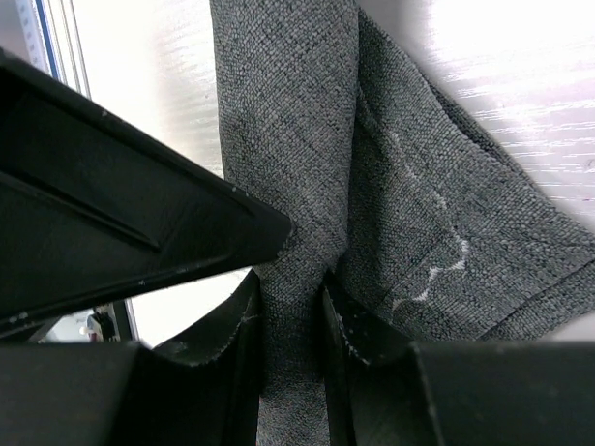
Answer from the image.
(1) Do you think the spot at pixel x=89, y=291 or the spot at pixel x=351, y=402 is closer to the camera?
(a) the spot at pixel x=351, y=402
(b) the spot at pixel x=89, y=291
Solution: a
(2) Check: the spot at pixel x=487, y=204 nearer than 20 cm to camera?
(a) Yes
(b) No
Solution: a
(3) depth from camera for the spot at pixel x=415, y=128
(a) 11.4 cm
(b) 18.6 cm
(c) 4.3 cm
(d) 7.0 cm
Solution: a
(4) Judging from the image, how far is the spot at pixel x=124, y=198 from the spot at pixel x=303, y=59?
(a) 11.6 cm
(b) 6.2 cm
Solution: b
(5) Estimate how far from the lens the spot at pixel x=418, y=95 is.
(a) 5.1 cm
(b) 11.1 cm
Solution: b
